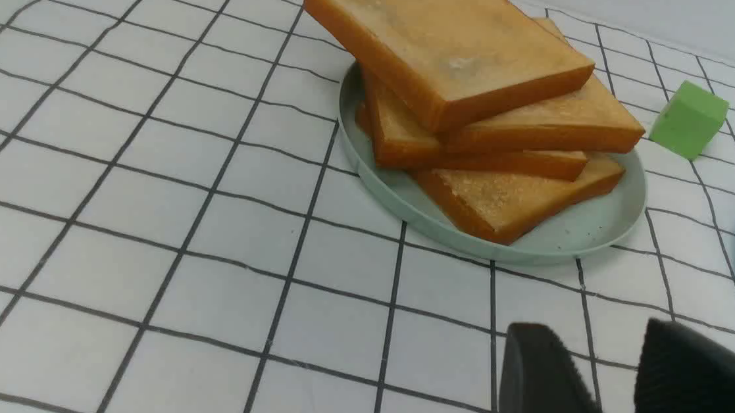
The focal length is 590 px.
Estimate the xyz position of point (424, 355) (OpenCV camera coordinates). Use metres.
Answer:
(0.024, 0.062, 0.247)

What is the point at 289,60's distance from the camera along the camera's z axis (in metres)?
0.37

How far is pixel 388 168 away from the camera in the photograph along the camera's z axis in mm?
300

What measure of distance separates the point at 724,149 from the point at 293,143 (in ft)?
1.02

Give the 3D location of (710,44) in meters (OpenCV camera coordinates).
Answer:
(0.304, -0.144, 0.532)

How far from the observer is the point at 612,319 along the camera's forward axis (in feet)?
0.94

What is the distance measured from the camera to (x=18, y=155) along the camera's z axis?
27.0cm

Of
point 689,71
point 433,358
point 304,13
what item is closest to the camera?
point 433,358

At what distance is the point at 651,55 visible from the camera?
1.641 feet

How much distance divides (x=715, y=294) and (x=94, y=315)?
302mm

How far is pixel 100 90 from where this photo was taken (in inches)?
12.34

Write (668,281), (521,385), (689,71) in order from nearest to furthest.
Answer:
(521,385)
(668,281)
(689,71)

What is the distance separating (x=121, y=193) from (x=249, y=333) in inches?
3.62

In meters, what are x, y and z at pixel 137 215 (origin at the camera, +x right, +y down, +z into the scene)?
(-0.101, 0.004, 0.262)

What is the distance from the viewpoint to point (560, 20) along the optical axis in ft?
1.66

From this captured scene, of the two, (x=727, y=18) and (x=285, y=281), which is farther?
(x=727, y=18)

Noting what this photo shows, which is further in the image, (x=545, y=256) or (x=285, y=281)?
(x=545, y=256)

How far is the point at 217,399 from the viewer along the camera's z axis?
0.21m

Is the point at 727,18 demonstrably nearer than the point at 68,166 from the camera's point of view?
No

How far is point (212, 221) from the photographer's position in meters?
0.27

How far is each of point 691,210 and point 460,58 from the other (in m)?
0.18

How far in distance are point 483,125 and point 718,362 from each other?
0.645ft

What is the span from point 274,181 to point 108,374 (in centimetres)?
12.1
